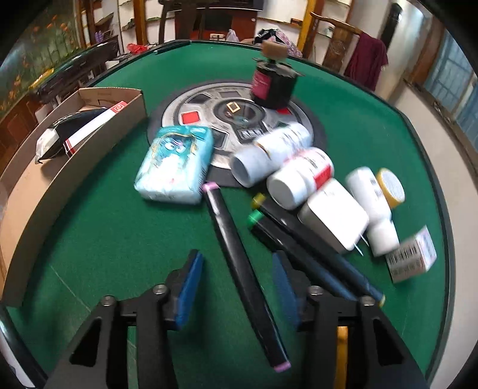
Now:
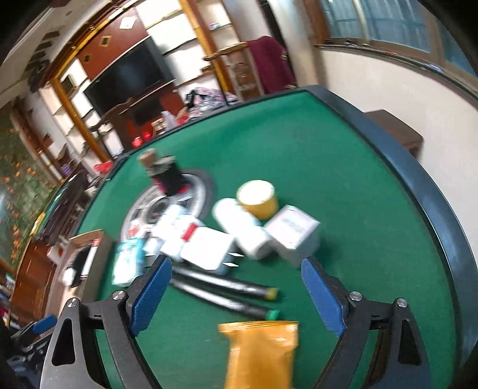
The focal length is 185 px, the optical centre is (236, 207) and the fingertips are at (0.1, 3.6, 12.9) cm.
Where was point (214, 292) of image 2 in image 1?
[336, 275]
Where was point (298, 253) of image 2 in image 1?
[420, 274]
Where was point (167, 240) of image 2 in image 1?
[286, 166]
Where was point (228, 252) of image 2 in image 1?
[361, 233]
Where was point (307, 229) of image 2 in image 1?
[433, 258]
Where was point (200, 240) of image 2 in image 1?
[335, 199]
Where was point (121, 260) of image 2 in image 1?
[168, 154]
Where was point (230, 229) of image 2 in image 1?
[368, 207]
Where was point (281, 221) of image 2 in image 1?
[422, 237]
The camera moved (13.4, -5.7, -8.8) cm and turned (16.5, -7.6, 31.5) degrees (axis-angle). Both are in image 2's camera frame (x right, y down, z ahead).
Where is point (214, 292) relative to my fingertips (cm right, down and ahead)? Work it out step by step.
In image 1: (336, 275)
Lens distortion: too large to triangulate
Depth by eye: about 17.7 cm
Right of the camera: about -2.3 cm
Down from the camera: about 8.9 cm
From the fingertips = (right, down, depth) - fingertips = (-2.3, 8.9, 17.7) - (0.1, 3.6, 12.9) = (-2.4, 5.3, 4.8) cm
Would closing now pinch that exact spot? no
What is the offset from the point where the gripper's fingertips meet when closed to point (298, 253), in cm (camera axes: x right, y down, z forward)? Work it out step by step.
In image 1: (420, 274)
Lens distortion: too large to triangulate
Depth by eye: about 15.2 cm
Right of the camera: about 5.5 cm
Down from the camera: about 4.0 cm
From the fingertips = (right, down, depth) - fingertips = (5.5, 4.0, 15.2) - (0.1, 3.6, 12.9) = (5.4, 0.4, 2.3) cm
Would closing now pinch that exact spot? no
